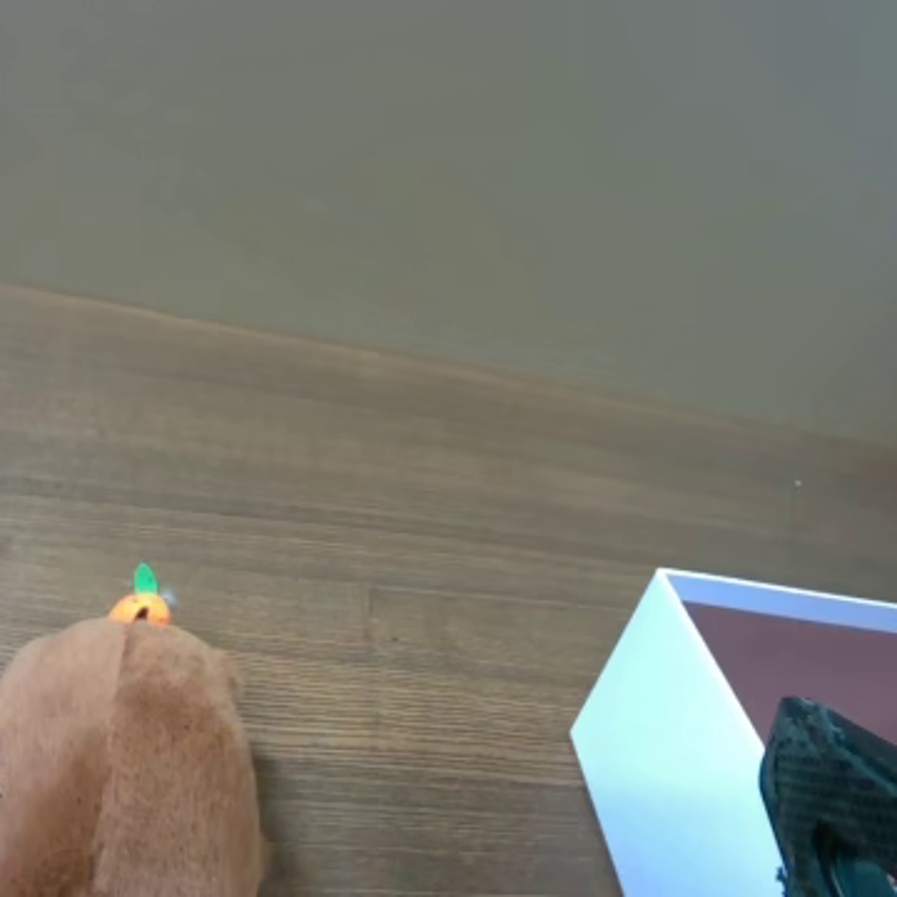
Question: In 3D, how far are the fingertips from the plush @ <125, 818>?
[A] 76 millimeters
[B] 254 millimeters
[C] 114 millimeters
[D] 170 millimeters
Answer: C

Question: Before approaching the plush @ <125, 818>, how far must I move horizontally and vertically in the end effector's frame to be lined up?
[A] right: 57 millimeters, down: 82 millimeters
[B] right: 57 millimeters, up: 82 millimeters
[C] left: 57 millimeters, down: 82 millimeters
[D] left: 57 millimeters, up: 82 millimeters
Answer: C

